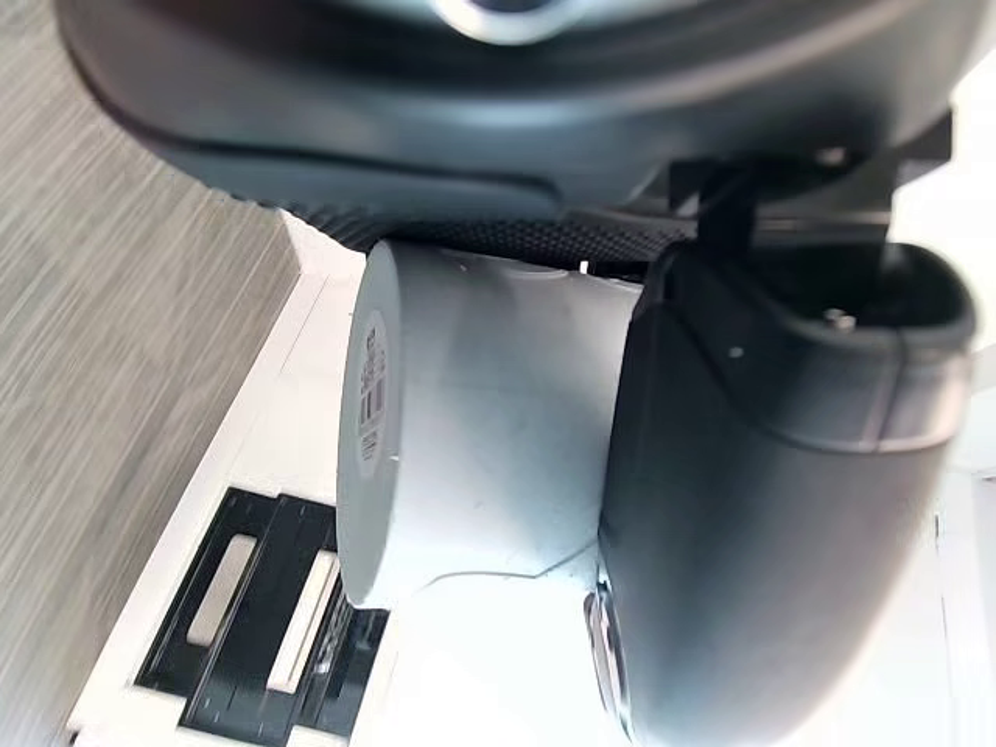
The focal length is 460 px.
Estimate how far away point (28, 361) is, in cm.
87.0
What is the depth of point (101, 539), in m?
1.178
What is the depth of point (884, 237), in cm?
4.6
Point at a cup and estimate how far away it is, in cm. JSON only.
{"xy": [467, 438], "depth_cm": 7.0}
